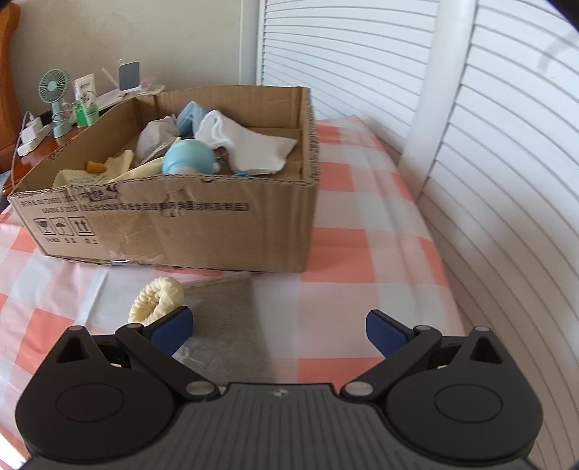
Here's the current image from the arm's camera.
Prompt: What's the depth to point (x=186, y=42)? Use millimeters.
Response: Approx. 670mm

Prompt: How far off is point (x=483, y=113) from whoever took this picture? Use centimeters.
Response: Approx. 18.6cm

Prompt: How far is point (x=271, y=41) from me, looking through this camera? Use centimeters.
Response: Approx. 65.8cm

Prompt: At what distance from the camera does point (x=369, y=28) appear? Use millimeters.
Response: Approx. 313mm

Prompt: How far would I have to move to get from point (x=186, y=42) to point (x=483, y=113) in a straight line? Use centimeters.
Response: Approx. 90.3cm

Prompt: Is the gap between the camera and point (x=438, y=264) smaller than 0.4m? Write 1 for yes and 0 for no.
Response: 1

